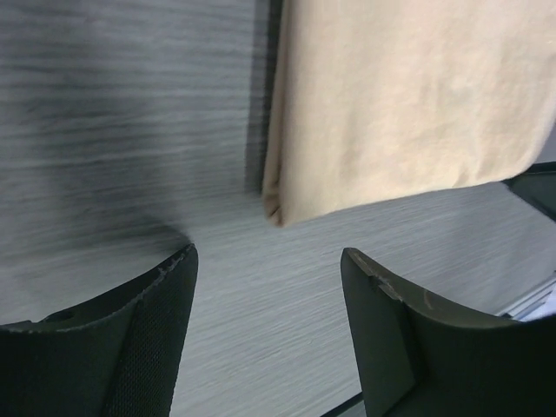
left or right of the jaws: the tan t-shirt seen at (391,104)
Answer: right
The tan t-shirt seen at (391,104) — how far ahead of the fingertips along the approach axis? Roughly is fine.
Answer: around 0.06 metres
